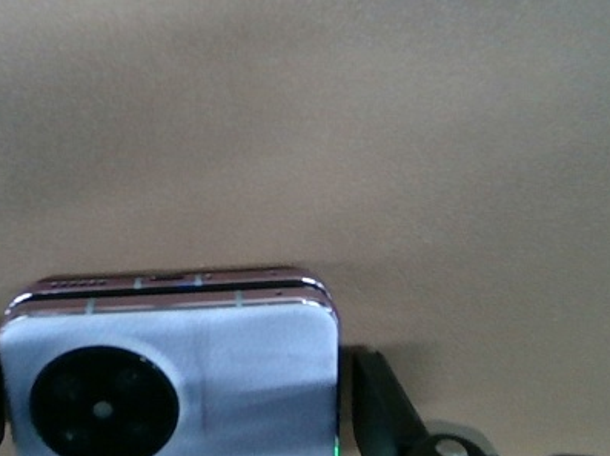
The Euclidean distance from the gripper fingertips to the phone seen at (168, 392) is 3.3 cm.
